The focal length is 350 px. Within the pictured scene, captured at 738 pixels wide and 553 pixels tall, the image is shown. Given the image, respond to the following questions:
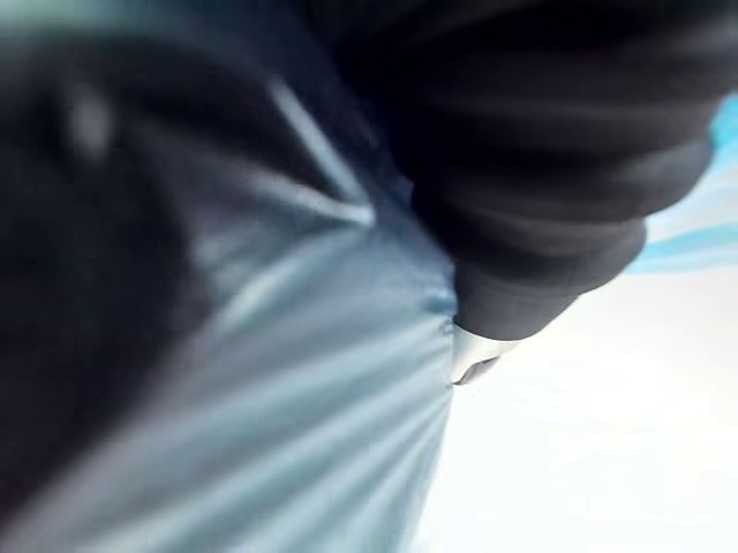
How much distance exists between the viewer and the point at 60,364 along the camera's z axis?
0.085 m

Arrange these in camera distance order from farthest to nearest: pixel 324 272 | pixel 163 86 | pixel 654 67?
pixel 324 272
pixel 163 86
pixel 654 67

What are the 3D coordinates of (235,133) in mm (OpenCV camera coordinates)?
(-30, -32, 73)

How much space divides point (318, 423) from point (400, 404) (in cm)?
2.8

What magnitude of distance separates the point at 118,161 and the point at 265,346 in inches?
1.62

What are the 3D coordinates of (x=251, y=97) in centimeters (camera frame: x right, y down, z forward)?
(-2.7, -4.0, 7.4)

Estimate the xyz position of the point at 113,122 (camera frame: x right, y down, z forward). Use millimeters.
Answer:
(-45, -28, 60)

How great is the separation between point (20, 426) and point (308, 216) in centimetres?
7.9

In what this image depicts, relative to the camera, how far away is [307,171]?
0.078m

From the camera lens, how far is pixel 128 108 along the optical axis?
65 mm

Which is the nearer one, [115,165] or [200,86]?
[115,165]

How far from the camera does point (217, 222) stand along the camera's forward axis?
2.64 inches

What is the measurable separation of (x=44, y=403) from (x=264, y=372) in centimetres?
5.7

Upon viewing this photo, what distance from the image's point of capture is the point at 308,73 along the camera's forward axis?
0.077 meters

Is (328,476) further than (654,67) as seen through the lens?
Yes

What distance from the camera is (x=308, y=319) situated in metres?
0.082

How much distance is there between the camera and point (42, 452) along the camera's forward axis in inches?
3.14

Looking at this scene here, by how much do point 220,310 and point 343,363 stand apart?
36mm

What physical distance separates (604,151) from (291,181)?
2.57 inches

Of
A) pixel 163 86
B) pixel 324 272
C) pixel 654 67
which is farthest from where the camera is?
pixel 324 272

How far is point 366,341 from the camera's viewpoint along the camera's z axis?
0.313ft

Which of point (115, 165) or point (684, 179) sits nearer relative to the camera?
point (115, 165)

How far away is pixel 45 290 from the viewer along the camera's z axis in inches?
3.30
